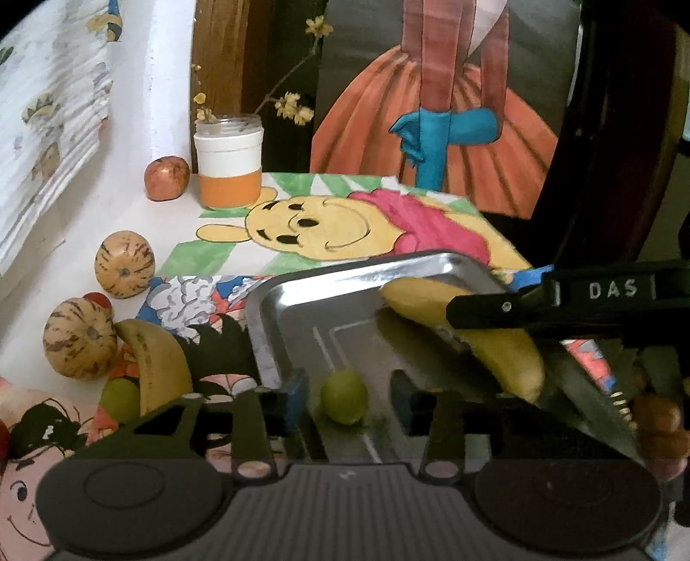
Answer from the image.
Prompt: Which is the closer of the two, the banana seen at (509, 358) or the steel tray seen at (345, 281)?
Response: the banana

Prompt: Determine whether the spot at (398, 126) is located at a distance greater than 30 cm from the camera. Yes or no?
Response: yes

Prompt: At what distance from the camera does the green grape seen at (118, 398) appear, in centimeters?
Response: 13.0 cm

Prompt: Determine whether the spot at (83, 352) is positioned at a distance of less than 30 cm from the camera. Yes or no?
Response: yes

